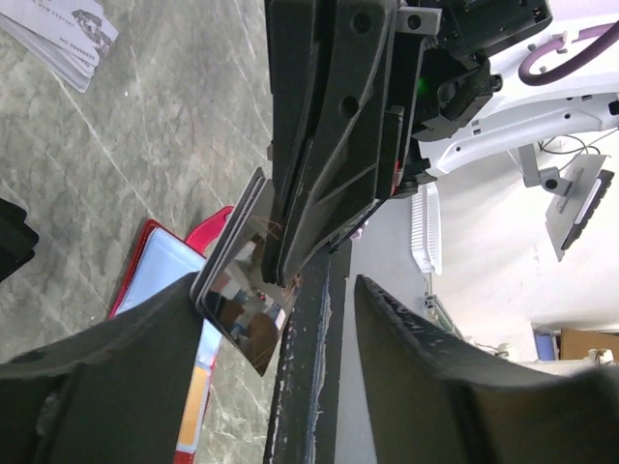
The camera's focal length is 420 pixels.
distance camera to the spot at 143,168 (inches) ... 12.7
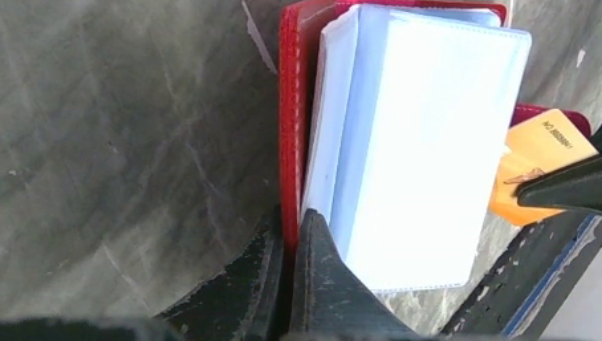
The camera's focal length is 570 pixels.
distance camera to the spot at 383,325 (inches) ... 3.1
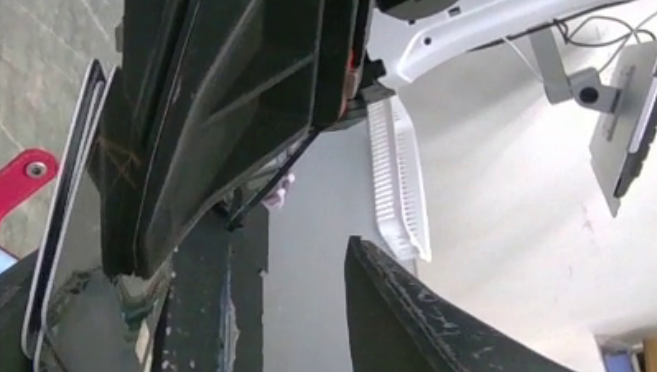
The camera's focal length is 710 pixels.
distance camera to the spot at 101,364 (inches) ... 5.8
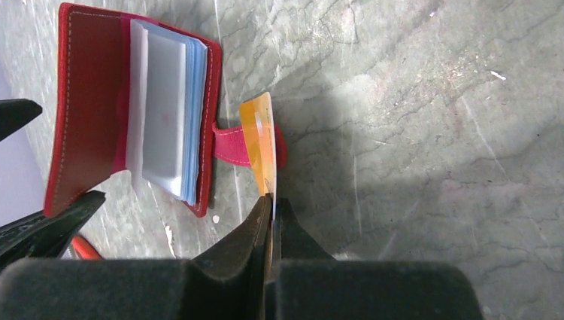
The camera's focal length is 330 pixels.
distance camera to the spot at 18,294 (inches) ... 1.2
